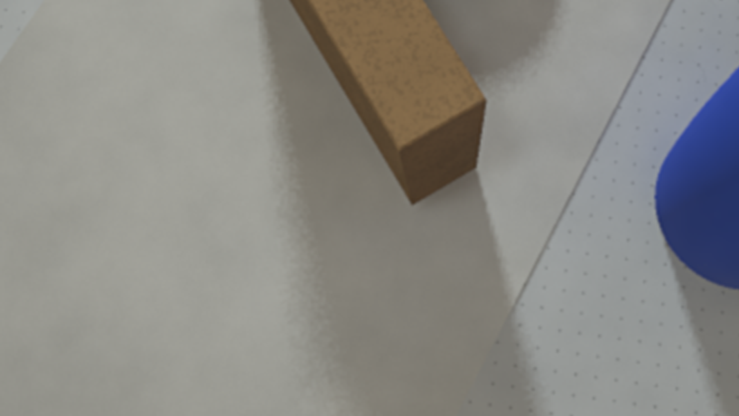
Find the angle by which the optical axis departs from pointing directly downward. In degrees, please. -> 11°.
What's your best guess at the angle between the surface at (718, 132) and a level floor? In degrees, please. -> 89°.
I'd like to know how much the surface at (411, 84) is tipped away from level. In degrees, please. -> 0°.
